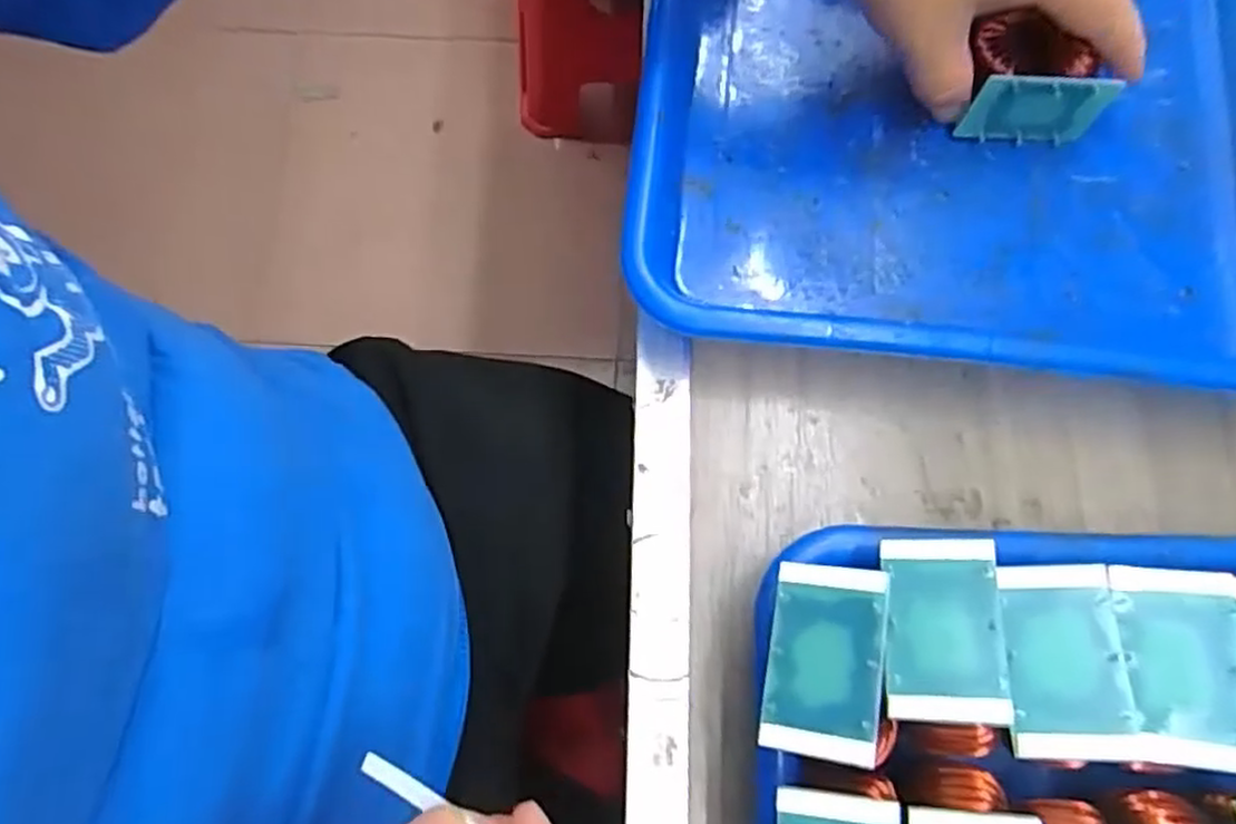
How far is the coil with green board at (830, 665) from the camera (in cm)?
21.8
